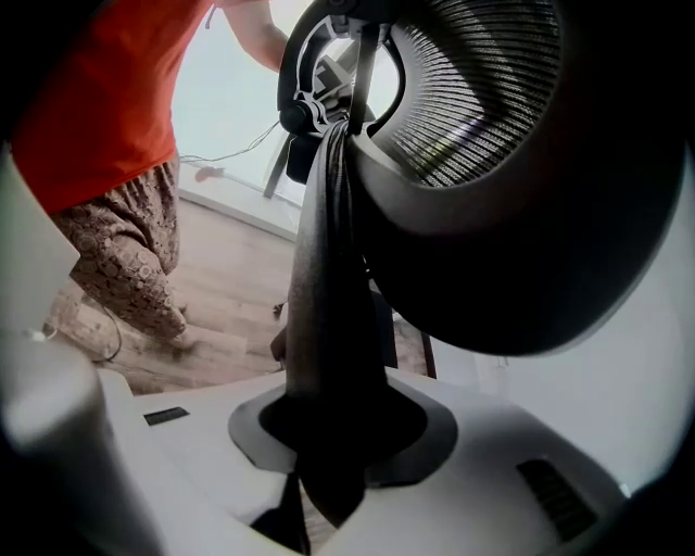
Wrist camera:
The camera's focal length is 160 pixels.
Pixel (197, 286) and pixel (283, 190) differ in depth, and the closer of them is pixel (197, 286).
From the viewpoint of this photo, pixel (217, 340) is 0.678 meters away.
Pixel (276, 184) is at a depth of 1.124 meters.
